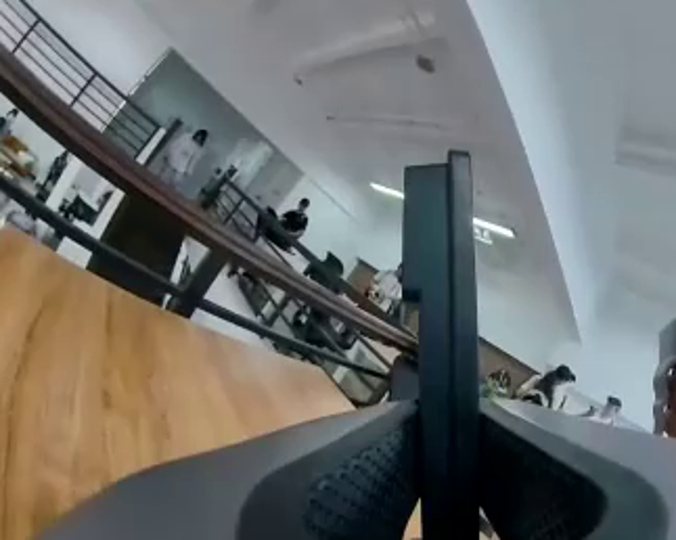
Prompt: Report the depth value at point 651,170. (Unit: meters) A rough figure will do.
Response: 1.84

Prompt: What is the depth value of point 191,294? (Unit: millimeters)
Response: 964

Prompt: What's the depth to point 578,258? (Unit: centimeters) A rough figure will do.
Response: 238

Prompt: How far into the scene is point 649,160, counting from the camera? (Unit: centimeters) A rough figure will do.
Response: 181

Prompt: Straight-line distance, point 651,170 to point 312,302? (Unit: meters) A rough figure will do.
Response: 3.10

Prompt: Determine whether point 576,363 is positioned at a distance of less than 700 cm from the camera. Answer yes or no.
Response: Yes

